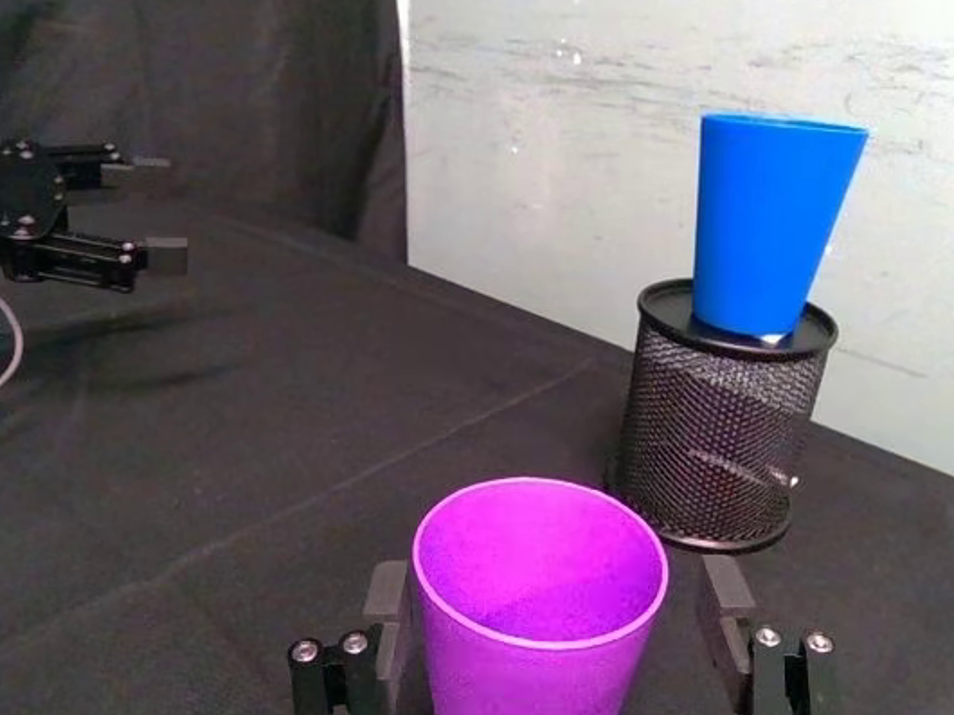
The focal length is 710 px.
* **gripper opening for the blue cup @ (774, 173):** 5.0 cm
